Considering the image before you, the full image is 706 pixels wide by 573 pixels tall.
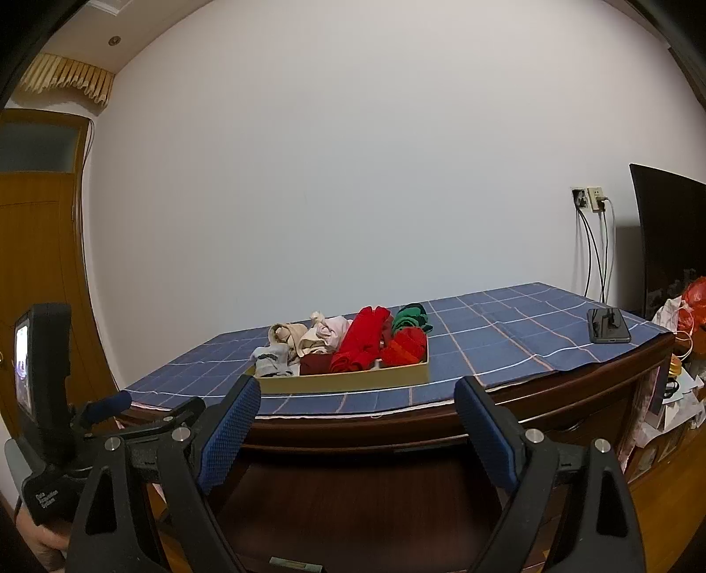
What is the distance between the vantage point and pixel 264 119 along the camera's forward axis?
75.0 centimetres

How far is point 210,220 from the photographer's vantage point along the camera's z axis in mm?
865

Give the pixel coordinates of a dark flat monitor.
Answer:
(666, 238)

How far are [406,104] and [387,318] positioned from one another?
69.4 cm

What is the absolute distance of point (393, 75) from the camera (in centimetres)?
66.1

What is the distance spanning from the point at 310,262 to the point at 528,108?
0.952 metres

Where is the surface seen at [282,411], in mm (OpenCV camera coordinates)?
(-102, 152, 345)

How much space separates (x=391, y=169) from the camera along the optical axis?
0.749 metres

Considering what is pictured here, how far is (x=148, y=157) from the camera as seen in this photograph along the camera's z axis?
0.830 meters

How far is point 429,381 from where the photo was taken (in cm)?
35.0

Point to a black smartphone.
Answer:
(608, 325)

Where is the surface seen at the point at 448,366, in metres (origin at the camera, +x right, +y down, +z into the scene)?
(0.138, 0.097, 0.381)

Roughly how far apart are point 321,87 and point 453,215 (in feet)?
2.038

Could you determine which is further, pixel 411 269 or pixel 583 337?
pixel 411 269

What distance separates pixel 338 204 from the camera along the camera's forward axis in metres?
0.796

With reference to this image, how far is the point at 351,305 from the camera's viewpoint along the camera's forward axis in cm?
86.7

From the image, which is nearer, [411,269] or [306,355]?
[306,355]

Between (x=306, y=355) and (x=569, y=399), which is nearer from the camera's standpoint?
(x=569, y=399)

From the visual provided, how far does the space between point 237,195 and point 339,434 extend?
84.5 cm
